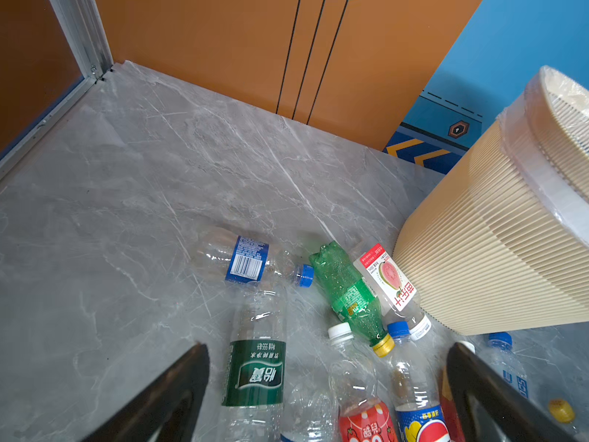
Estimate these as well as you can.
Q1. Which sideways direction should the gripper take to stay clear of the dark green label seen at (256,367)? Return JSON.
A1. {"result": "right"}

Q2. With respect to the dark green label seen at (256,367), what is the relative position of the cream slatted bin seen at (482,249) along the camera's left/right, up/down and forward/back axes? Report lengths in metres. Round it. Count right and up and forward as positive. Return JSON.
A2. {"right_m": 0.26, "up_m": 0.11, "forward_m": 0.04}

